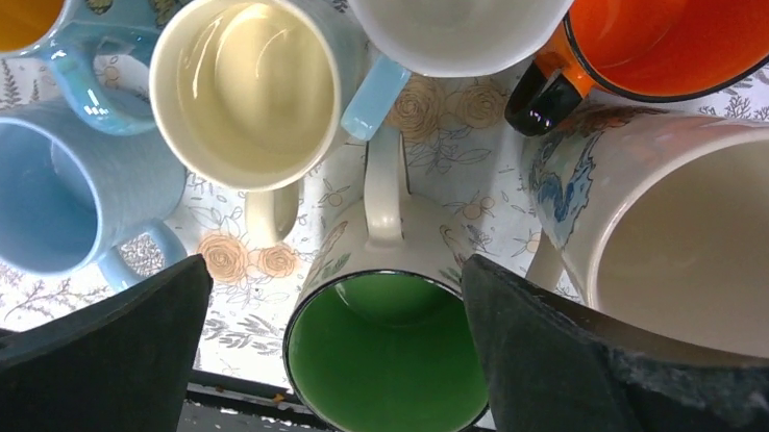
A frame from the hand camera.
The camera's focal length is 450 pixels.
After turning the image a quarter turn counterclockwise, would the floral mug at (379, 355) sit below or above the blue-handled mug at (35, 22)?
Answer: Above
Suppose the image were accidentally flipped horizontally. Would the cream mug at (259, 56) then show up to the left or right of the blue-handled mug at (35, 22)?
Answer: Left
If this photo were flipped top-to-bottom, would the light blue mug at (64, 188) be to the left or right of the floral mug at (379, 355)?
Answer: Left
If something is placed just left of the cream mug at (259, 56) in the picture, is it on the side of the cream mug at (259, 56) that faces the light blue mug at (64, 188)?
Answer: Yes
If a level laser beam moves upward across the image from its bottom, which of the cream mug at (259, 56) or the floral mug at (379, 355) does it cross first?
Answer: The floral mug
